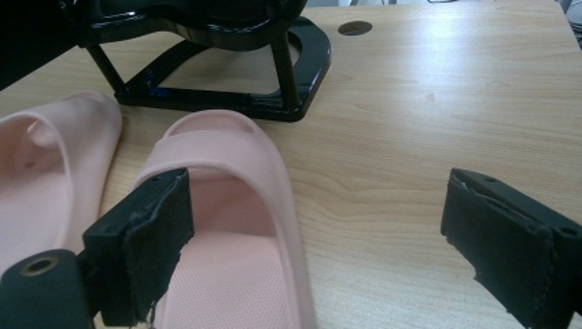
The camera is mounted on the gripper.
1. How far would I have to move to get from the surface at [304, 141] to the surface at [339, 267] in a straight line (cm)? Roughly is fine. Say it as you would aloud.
Thirteen centimetres.
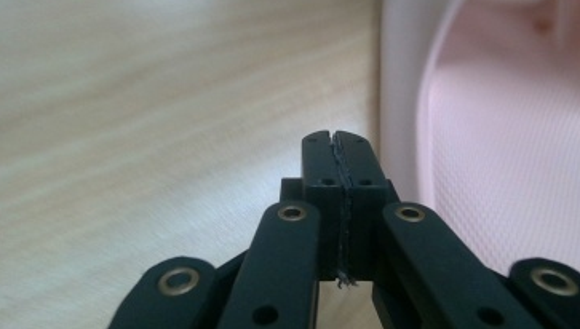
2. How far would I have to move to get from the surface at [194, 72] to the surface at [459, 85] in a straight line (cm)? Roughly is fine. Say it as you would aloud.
Thirteen centimetres.
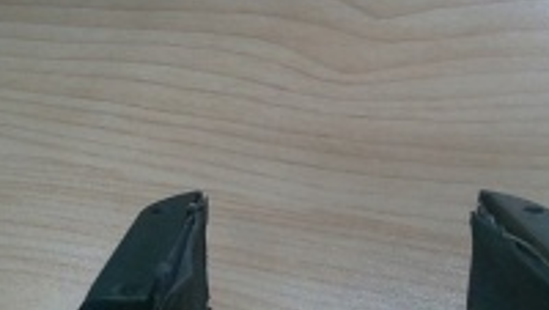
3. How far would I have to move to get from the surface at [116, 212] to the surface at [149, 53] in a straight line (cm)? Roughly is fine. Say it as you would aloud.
Seven centimetres.
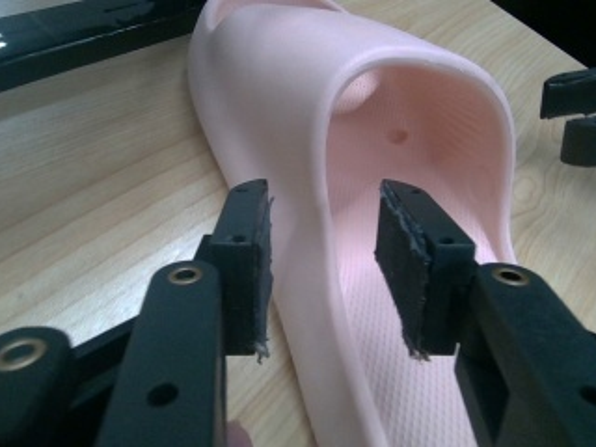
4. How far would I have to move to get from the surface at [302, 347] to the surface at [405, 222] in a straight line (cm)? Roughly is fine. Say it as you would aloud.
Six centimetres.
